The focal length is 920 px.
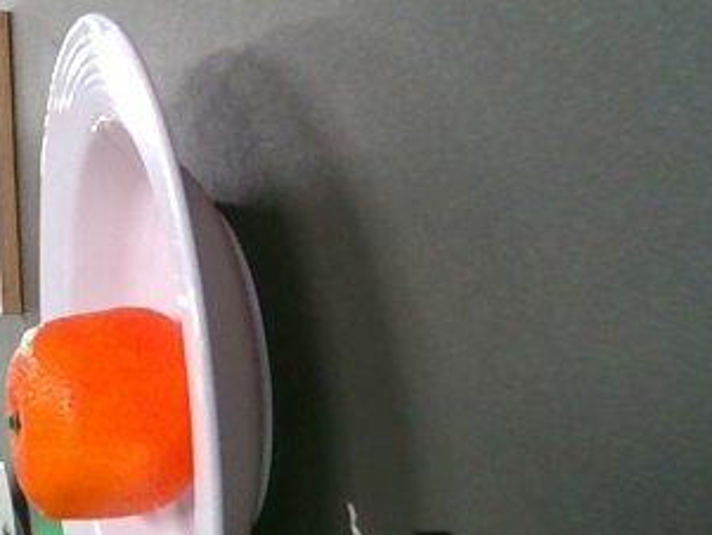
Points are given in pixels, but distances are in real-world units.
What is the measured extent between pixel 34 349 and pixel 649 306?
19.5cm

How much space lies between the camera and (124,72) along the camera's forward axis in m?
0.203

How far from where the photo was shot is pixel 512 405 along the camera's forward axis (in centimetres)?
15.3

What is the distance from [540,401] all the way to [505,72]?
0.052m

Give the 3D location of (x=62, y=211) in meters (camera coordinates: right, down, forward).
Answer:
(-0.109, -0.021, 0.329)

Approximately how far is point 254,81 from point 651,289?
0.142 meters

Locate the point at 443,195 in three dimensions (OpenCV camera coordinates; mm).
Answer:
(15, -13, 167)

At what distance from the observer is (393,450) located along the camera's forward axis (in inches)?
7.33

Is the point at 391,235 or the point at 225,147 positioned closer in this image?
the point at 391,235

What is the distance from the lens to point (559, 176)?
0.141 meters

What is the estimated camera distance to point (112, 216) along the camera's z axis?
1.019ft

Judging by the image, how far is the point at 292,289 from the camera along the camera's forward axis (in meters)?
0.226

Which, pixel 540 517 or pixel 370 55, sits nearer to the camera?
pixel 540 517

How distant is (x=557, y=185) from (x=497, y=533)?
0.059 m

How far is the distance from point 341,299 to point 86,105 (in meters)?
0.133

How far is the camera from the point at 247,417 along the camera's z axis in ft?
0.626

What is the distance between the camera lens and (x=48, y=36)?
507 mm

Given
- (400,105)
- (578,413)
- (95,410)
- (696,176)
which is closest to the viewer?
(696,176)

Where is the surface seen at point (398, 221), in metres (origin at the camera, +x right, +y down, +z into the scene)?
(0.008, -0.009, 0.181)

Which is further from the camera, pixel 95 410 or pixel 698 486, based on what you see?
pixel 95 410

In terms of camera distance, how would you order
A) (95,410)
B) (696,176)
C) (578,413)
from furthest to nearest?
(95,410), (578,413), (696,176)

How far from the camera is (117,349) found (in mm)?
262

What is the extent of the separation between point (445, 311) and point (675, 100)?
6.0 cm
